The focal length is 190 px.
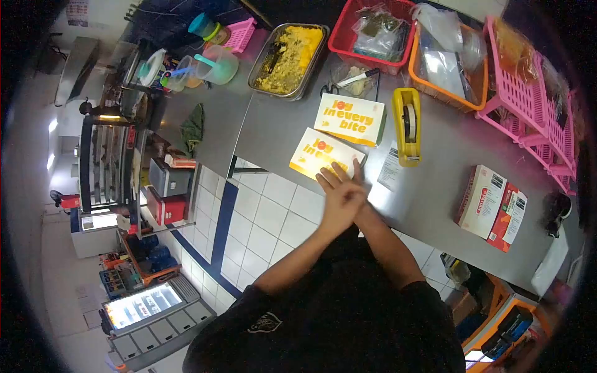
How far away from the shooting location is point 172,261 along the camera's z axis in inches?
103.58

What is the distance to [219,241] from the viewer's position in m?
1.990

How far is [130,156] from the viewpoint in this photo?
1.237 meters

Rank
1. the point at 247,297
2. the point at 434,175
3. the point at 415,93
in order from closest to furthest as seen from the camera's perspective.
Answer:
the point at 247,297, the point at 415,93, the point at 434,175

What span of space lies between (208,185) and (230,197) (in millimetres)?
324

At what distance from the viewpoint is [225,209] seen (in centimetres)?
188.0

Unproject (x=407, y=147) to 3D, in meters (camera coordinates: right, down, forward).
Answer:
(0.263, -0.092, 0.408)

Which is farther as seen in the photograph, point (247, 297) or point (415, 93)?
point (415, 93)

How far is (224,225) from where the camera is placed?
6.353 feet

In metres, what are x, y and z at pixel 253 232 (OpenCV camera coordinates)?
(-0.433, 0.443, 1.750)

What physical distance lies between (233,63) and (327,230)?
75.6 cm

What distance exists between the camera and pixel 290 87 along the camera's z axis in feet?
1.851

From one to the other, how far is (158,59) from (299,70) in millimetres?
912

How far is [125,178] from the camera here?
1.256 m

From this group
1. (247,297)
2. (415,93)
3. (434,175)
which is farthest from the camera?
(434,175)

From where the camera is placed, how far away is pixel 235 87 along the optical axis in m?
0.758

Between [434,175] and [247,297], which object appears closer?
[247,297]

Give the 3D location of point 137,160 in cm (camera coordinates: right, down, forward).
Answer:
(-146.5, -22.7, 126.0)

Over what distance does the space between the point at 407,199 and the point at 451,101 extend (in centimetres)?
30.2

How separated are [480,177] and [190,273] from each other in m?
3.263

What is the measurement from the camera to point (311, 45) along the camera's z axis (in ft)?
1.556

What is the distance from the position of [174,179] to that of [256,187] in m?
0.999

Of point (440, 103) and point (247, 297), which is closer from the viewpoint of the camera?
point (247, 297)
